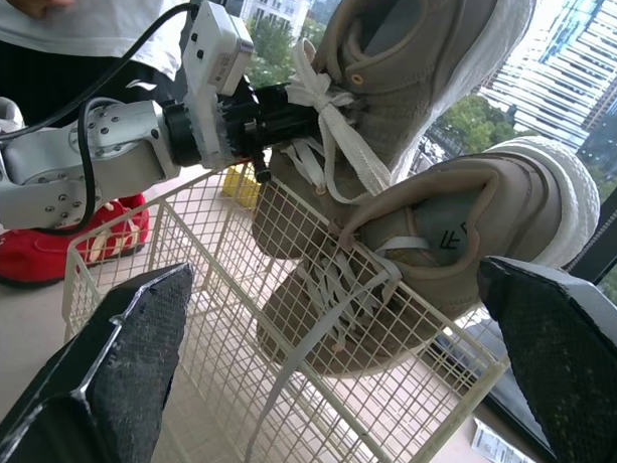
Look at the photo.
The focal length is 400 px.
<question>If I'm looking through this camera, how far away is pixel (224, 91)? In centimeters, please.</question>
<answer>about 25.8 cm</answer>
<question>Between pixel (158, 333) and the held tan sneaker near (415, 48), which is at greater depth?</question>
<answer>the held tan sneaker near (415, 48)</answer>
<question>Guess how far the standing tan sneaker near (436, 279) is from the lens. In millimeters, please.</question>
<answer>about 223 mm</answer>
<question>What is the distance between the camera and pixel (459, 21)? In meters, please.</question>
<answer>about 0.206 m</answer>
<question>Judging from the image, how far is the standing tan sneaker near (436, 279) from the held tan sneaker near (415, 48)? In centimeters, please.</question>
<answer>about 13.0 cm</answer>
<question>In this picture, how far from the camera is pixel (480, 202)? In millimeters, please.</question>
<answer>about 198 mm</answer>
